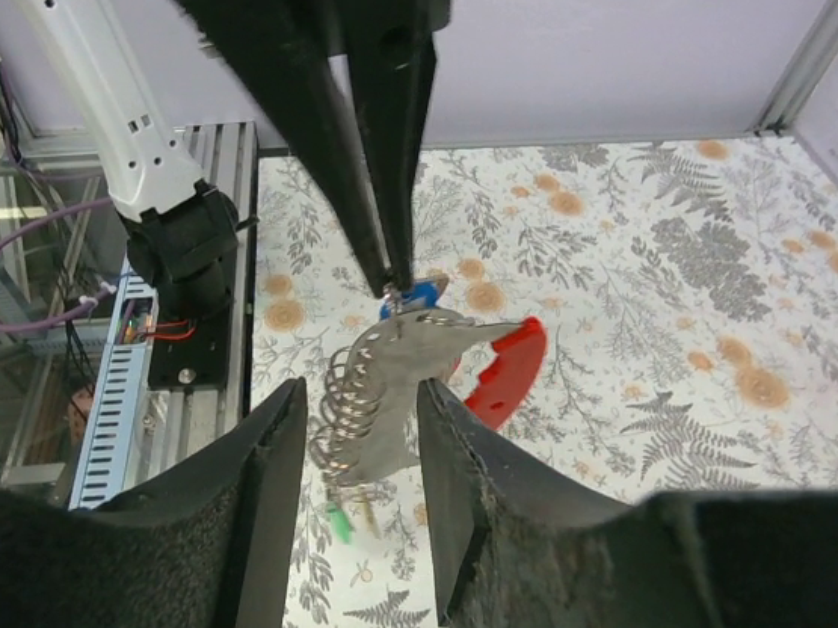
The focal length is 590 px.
How far should I advance the hand so its fingertips are level with the red tag? Reply in plain English.
The red tag is 2.5 inches ahead.
lateral offset of the red tag from the gripper fingers? Reply in plain English.
Best guess: 2.4 inches to the right.
